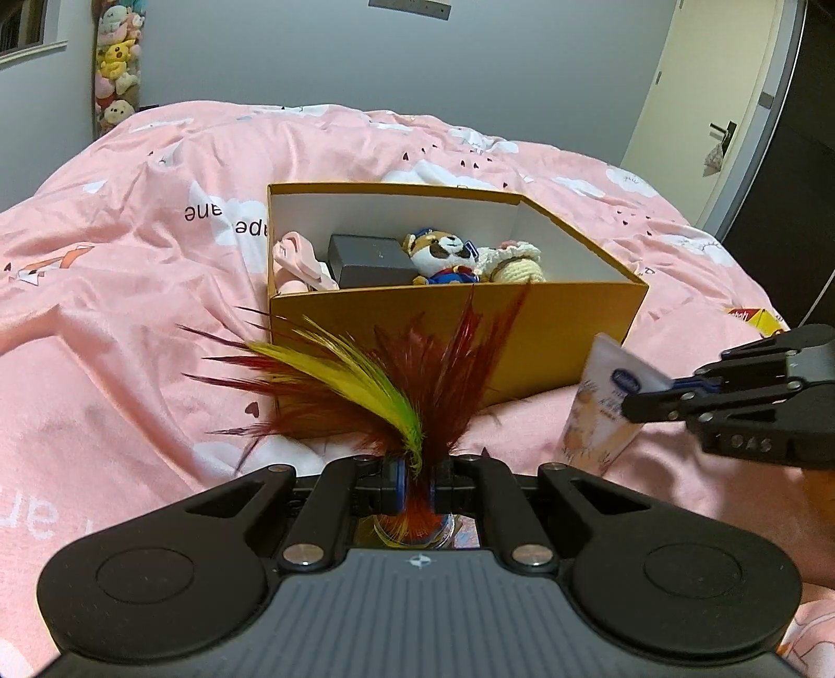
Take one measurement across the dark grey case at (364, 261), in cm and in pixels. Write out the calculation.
Physical span ≈ 8.4 cm
Endpoints: (328, 260), (413, 264)
Span in the image = sqrt((413 - 328)^2 + (264 - 260)^2) = 85 px
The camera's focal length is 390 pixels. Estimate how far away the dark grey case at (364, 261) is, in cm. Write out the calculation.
Depth = focal length * physical span / span in the image = 390 * 8.4 / 85 = 38.5 cm
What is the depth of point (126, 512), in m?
0.123
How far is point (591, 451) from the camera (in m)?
0.232
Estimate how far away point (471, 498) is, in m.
0.099
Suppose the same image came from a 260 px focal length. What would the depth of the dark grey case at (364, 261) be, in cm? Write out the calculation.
Depth = focal length * physical span / span in the image = 260 * 8.4 / 85 = 25.7 cm
